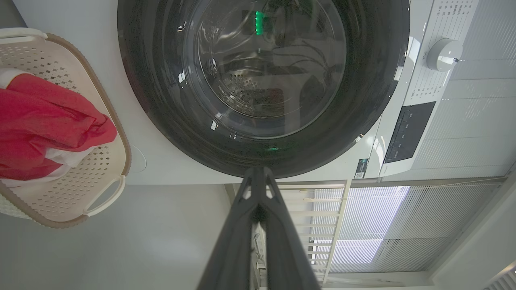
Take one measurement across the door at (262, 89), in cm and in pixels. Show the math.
Physical size ≈ 48.2 cm
Endpoints: (132, 89), (392, 89)
Size in pixels = 392 − 132 = 260 px
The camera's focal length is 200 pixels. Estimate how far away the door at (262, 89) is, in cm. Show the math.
Distance = focal length × physical size / size in pixels = 200 × 48.2 / 260 = 37.1 cm
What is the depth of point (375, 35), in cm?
31.0
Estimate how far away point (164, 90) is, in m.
0.38
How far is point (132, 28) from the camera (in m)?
0.33
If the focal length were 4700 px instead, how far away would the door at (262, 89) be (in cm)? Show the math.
Distance = focal length × physical size / size in pixels = 4700 × 48.2 / 260 = 871.3 cm
